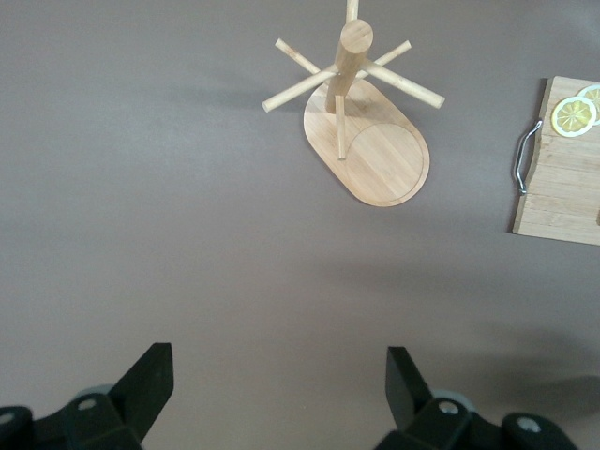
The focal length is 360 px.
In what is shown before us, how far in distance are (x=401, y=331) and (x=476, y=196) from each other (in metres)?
0.25

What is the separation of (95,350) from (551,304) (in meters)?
0.78

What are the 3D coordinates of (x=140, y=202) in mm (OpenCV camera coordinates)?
(-263, -42, 586)

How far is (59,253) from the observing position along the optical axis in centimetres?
59.9

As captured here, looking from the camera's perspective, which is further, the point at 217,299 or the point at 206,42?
the point at 217,299

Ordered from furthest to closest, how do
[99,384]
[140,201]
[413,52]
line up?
[99,384]
[140,201]
[413,52]

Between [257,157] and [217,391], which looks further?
[217,391]

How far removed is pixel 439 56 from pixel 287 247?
14.80 inches

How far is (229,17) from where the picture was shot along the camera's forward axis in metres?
0.54

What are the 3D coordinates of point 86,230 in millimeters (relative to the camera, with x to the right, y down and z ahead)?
(-355, 2, 593)

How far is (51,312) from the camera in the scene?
615mm

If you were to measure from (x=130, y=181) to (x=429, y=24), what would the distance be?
52.3 cm

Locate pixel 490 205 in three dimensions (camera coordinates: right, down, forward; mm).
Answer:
(302, -37, 581)

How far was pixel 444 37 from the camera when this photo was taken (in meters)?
0.55

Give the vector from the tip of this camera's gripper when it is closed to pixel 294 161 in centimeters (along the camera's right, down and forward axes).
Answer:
(-0.2, -16.9, 41.0)

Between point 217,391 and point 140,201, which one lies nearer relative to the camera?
point 140,201

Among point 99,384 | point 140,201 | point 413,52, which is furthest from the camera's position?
point 99,384

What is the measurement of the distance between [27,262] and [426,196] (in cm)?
66.6

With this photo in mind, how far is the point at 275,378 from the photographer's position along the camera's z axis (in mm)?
630

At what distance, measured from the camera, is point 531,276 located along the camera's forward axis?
597mm

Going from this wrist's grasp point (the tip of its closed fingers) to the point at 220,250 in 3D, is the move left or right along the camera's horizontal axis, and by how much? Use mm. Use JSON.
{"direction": "left", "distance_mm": 124}

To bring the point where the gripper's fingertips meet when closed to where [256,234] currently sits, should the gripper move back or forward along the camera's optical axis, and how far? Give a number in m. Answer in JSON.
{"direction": "forward", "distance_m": 0.428}

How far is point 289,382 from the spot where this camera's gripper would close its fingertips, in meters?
0.51

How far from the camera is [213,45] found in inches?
21.65

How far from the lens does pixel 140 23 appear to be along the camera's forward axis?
546mm

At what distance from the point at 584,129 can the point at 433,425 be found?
0.62m

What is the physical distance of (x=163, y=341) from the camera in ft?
2.04
